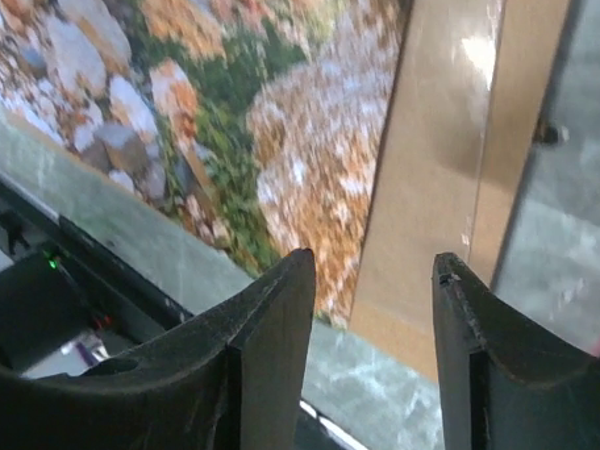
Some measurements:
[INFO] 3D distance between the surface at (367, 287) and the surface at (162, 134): 11.5 centimeters.
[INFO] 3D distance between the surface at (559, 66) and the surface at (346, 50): 6.5 centimeters.
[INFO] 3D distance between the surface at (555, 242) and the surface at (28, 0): 26.0 centimeters.
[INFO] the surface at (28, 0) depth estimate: 28.3 centimeters.
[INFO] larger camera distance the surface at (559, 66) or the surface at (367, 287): The surface at (367, 287).
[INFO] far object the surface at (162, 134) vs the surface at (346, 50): The surface at (162, 134).
